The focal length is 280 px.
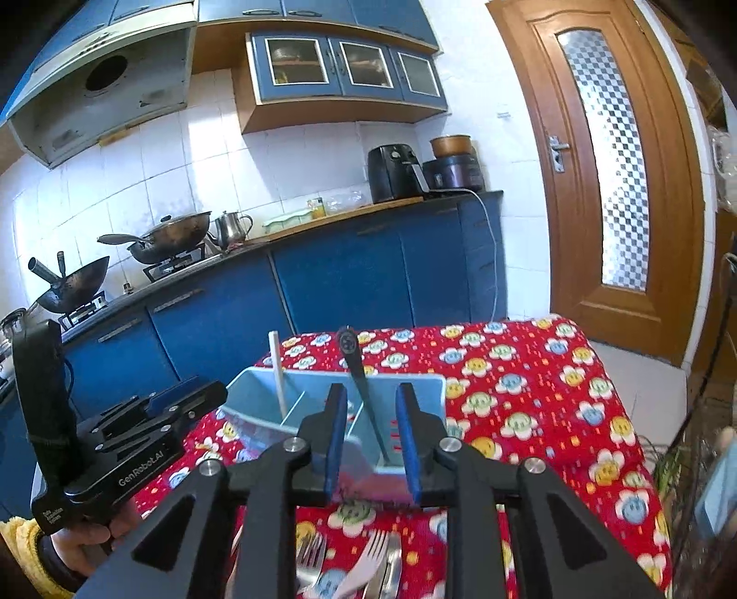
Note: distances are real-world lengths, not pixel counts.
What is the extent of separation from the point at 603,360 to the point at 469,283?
0.804 metres

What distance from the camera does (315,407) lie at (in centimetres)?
25.1

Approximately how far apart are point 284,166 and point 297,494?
1388 millimetres

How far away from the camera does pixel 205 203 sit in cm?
99.2

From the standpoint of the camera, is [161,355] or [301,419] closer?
[301,419]

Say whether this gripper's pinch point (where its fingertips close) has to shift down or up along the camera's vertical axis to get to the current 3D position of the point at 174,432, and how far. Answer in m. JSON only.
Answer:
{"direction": "down", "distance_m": 0.025}

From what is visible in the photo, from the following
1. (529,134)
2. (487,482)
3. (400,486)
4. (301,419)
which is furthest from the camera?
(529,134)

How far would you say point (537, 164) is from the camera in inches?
41.86

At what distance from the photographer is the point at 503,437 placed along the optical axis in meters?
0.240

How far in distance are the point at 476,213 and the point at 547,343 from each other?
106.1 cm

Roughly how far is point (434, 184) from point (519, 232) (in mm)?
534

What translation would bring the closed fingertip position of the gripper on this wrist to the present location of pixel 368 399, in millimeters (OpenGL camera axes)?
(-2, -28, -95)

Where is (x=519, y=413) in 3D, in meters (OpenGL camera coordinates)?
(0.162, -0.101, -0.264)

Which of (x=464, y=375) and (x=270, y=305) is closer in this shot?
(x=464, y=375)

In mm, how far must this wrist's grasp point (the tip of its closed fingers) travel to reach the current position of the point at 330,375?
107

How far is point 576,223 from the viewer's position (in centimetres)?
102.4

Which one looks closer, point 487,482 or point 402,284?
point 487,482

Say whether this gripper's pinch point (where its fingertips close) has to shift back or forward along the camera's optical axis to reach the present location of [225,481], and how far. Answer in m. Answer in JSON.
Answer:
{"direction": "back", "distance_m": 0.065}

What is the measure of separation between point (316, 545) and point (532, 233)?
5.105ft

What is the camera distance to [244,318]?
2.417 feet

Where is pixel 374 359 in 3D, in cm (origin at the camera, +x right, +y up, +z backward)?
(0.7, -6.2, -44.4)

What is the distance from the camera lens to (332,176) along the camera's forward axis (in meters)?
1.299

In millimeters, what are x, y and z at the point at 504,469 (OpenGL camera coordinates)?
(39, -44, -68)

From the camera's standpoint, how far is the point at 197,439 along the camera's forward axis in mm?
334

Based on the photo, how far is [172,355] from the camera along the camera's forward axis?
628 millimetres

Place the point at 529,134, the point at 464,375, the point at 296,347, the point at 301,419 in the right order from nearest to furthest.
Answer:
the point at 301,419
the point at 464,375
the point at 296,347
the point at 529,134

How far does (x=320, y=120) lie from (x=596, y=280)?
1.581 metres
